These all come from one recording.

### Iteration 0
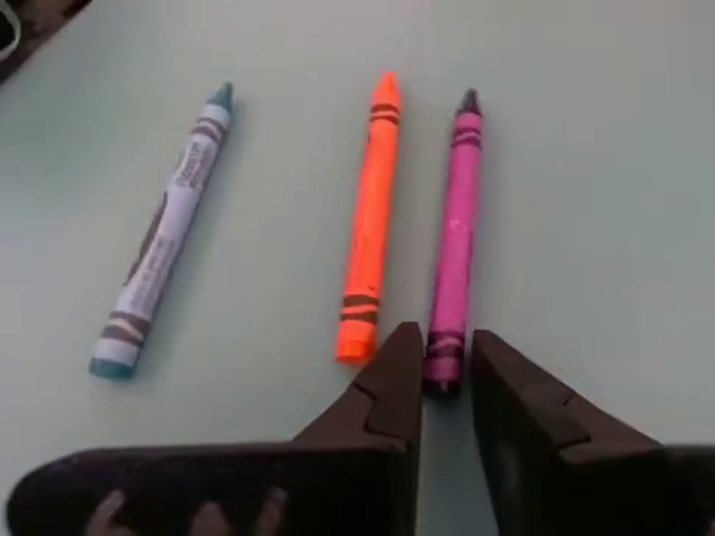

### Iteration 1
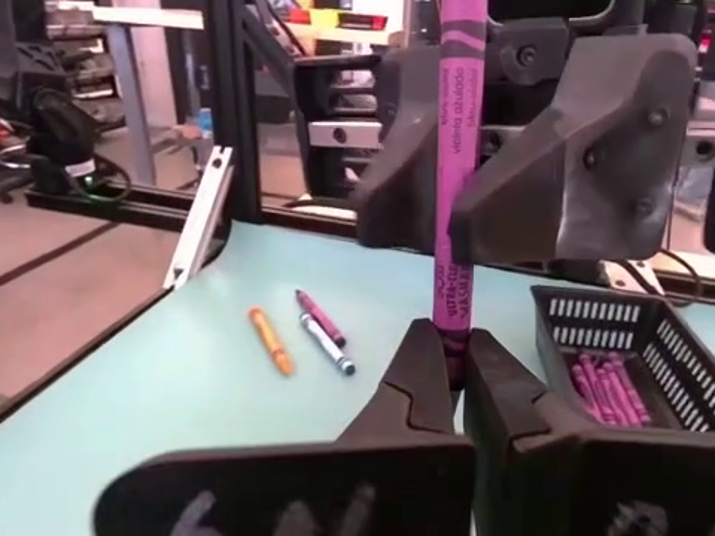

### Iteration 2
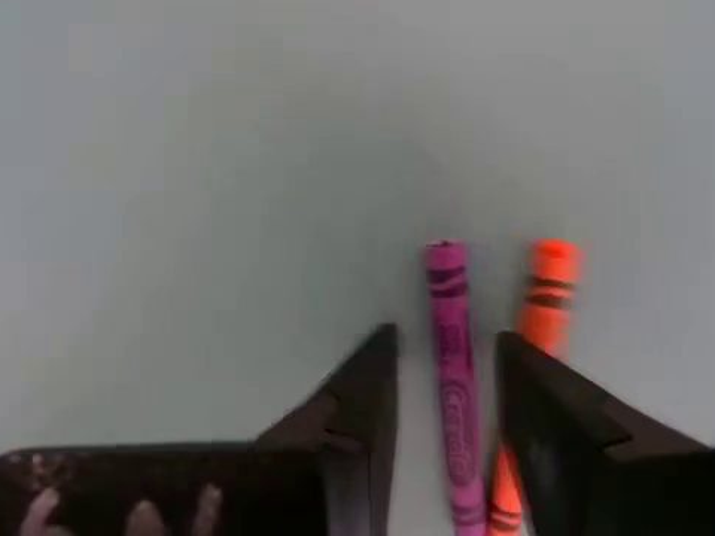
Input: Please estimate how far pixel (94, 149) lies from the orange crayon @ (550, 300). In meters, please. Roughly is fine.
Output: About 0.09 metres, straight-line.
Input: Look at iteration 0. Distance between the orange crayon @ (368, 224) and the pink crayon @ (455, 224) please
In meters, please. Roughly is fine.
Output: My estimate is 0.02 metres.
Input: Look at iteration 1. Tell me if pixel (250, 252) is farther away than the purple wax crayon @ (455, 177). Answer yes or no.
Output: Yes
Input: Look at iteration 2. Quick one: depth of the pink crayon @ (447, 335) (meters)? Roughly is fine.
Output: 0.10 metres from the camera.
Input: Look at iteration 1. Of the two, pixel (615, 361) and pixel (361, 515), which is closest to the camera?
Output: Pixel (361, 515), it seems.
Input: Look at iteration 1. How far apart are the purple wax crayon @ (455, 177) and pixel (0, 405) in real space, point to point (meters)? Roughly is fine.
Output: 0.35 metres or so.
